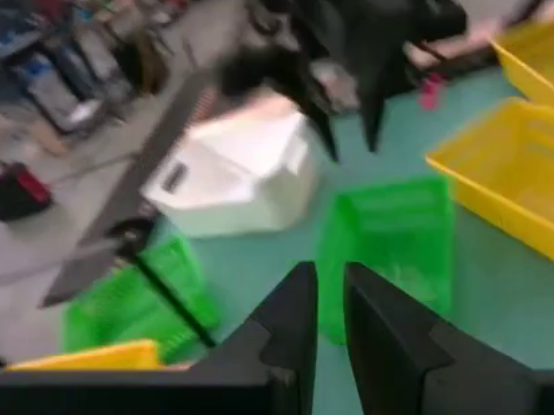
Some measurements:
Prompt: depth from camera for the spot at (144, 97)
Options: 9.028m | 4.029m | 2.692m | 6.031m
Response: 4.029m

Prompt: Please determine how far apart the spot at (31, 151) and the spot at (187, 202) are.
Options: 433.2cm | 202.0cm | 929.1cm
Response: 433.2cm

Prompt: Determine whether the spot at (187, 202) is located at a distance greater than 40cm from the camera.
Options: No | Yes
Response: Yes

